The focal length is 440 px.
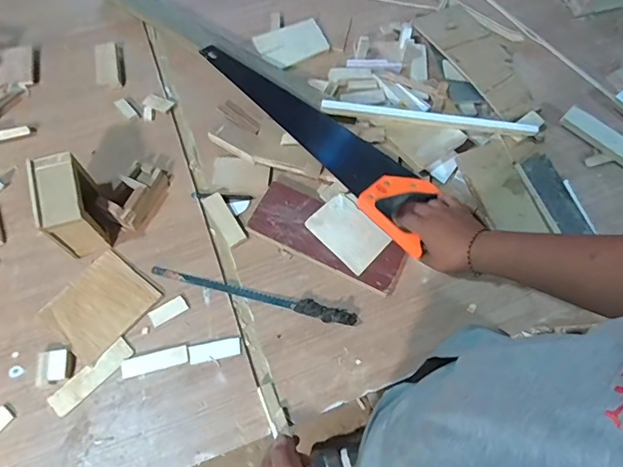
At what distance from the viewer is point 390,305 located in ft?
2.163

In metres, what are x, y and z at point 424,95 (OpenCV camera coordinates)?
(0.204, -0.249, 0.793)

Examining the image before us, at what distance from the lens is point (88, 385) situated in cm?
60.3

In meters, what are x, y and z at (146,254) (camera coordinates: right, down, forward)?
(-0.257, 0.033, 0.680)

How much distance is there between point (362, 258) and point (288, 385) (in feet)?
0.691

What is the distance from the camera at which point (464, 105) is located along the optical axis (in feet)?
2.605

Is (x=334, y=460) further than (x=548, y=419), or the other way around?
(x=334, y=460)

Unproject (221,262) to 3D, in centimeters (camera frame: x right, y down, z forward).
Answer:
(-14.0, 4.5, 68.3)

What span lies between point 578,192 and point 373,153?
35.4 centimetres

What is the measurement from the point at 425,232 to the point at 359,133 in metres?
0.222

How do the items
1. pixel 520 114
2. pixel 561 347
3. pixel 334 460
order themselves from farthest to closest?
pixel 334 460
pixel 520 114
pixel 561 347

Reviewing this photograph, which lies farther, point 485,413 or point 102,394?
point 102,394

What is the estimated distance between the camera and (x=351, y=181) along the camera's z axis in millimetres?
666

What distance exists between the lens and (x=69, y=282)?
26.03 inches

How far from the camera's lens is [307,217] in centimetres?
69.3

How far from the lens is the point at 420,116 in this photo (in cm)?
72.8

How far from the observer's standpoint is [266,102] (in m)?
0.722

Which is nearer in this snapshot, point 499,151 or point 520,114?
point 499,151

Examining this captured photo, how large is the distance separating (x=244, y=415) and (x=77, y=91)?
2.127 feet

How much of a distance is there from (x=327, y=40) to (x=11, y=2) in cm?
64.4

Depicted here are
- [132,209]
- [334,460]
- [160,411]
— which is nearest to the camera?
[160,411]

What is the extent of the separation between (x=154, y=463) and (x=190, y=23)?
2.360ft

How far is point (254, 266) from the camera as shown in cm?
68.1
